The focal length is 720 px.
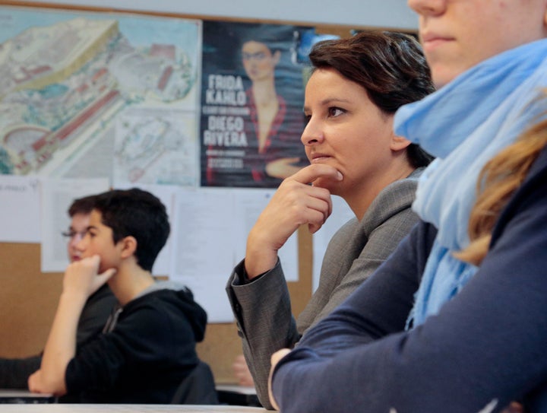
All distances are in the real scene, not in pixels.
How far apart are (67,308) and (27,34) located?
3.84 ft

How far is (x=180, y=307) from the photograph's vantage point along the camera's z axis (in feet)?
8.20

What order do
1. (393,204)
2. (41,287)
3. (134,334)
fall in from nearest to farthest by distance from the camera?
(393,204), (134,334), (41,287)

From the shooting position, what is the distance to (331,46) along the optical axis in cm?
141

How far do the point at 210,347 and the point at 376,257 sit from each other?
77.3 inches

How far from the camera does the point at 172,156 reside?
9.95 ft

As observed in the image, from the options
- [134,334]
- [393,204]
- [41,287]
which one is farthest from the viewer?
[41,287]

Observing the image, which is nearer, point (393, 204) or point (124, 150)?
point (393, 204)

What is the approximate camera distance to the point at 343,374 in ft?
1.92

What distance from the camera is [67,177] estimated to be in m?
2.96

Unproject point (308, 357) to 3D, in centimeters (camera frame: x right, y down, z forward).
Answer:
(3, 14, 69)

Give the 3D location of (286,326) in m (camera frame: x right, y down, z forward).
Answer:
(0.02, 0.21, 1.26)

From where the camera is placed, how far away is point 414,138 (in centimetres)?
69

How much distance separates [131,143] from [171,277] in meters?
0.58

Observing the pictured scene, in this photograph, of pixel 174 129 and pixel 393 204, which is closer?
pixel 393 204

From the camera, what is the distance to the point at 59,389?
7.82 feet

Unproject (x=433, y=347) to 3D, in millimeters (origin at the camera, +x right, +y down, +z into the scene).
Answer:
(117, 103, 527)

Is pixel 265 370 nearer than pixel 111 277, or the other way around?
pixel 265 370

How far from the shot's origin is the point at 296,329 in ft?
4.24

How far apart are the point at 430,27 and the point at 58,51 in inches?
101

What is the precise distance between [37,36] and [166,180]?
79 cm

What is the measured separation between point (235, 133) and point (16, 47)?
96 centimetres

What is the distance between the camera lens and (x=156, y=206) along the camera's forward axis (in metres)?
2.77
